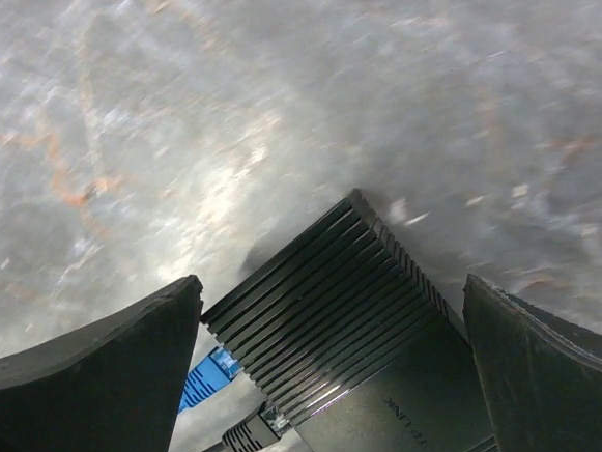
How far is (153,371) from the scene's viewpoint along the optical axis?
0.371ft

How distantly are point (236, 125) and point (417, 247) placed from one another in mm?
79

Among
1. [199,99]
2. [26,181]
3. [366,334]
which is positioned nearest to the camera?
[366,334]

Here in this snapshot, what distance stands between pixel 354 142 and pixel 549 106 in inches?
2.59

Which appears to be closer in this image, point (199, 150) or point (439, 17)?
point (439, 17)

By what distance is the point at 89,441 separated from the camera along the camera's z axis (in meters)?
0.09

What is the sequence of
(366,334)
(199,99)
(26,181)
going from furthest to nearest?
1. (26,181)
2. (199,99)
3. (366,334)

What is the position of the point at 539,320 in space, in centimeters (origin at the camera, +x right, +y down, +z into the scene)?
(5.4, 2.2, 9.7)

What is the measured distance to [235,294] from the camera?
0.499ft

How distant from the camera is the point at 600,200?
143 mm

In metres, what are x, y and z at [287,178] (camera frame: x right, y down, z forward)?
(-0.005, -0.017, 0.166)

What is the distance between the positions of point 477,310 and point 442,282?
2.9cm

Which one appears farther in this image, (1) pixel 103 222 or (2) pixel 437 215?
(1) pixel 103 222

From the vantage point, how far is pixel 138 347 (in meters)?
0.10

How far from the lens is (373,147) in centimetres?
15.7

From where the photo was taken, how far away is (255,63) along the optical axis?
162mm

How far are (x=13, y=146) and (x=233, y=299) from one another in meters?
0.12

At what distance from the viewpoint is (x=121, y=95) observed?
0.18m

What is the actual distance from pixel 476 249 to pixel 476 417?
2.23 inches

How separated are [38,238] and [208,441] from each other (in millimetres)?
111

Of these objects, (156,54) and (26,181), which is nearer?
(156,54)

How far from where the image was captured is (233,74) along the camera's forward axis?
16.5 cm

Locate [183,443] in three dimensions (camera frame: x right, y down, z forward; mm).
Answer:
(-50, 93, 193)
